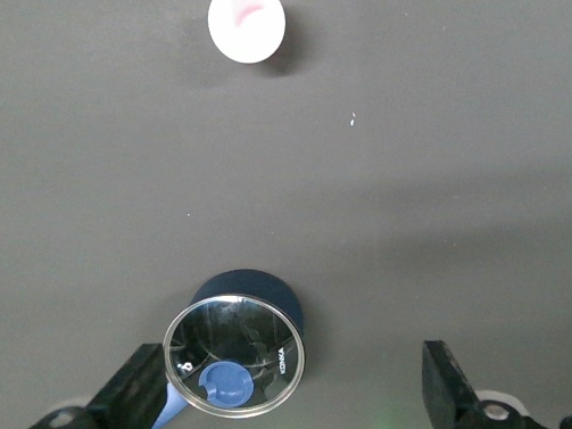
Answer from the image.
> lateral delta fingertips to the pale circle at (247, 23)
Left by 76 mm
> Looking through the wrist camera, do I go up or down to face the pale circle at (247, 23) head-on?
Up
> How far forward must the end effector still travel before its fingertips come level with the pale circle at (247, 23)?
351 mm
